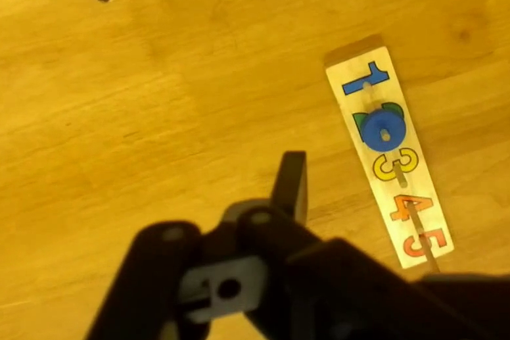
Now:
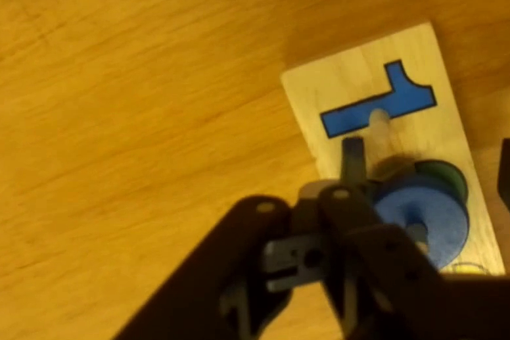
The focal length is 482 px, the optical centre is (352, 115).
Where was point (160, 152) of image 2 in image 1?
[277, 101]
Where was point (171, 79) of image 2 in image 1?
[289, 68]
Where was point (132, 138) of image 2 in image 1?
[265, 93]
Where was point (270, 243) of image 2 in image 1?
on the gripper
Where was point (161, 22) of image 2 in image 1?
[290, 43]
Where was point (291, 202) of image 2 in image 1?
[332, 128]
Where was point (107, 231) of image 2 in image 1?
[241, 137]
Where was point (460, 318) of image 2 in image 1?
on the gripper
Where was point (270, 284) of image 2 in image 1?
on the gripper
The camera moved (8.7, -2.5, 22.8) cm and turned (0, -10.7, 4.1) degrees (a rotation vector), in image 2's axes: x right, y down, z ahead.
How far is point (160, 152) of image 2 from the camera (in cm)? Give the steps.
Match in image 1: (277, 101)
Lens distortion: small
Without the rotation = (277, 101) rotated by (0, 10.7, -4.1) degrees = (367, 103)
Shift in x = 367 - 160 = 207 px
Pixels from centre = 367 - 352 = 15 px
Depth = (focal length * move right - pixels from centre * move ahead) / shift = (482 * 8.7 - 15 * 22.8) / 207 = (4193.4 - 342) / 207 = 3851.4 / 207 = 18.6 cm
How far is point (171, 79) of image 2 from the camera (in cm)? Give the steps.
Match in image 1: (289, 68)
Lens distortion: small
Without the rotation = (289, 68) rotated by (0, 10.7, -4.1) degrees = (376, 70)
Shift in x = 376 - 171 = 205 px
Pixels from centre = 376 - 352 = 24 px
Depth = (focal length * move right - pixels from centre * move ahead) / shift = (482 * 8.7 - 24 * 22.8) / 205 = (4193.4 - 547.2) / 205 = 3646.2 / 205 = 17.8 cm
